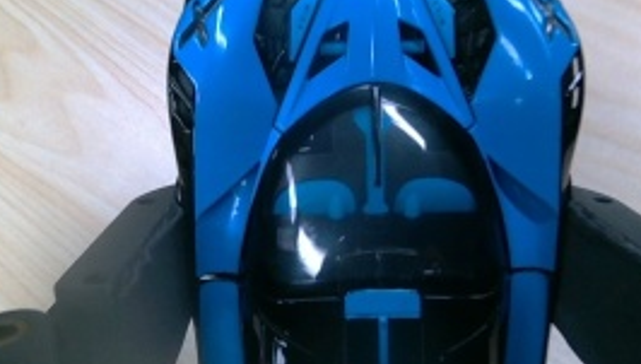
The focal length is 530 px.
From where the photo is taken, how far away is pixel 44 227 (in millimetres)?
169

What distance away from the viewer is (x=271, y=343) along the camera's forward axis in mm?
76

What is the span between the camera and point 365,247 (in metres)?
0.074

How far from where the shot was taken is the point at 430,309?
0.073 metres

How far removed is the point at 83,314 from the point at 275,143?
3.4 centimetres

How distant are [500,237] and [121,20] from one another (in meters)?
0.182

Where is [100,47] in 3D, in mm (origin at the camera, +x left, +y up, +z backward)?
(85, 52, -201)

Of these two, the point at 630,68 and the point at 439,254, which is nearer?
the point at 439,254

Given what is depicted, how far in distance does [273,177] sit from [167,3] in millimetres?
159

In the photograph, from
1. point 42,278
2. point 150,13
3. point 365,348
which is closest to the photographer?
point 365,348

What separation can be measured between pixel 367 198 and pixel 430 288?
15 mm

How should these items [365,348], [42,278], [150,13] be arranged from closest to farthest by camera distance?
[365,348]
[42,278]
[150,13]

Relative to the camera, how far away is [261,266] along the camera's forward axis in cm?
7.6

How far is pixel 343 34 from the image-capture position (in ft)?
0.247

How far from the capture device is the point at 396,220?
7.5cm

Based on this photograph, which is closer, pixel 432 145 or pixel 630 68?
pixel 432 145

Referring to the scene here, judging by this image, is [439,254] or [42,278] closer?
[439,254]

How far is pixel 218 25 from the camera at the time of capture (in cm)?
7.8

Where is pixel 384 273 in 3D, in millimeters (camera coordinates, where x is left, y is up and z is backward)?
(-9, -13, -74)

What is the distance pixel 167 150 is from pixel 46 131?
1.84 inches

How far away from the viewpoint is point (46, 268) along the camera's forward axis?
16.3cm

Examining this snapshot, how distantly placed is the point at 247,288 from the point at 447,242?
30 mm

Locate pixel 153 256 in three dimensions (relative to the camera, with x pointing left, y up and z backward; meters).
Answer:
(0.023, -0.010, -0.072)
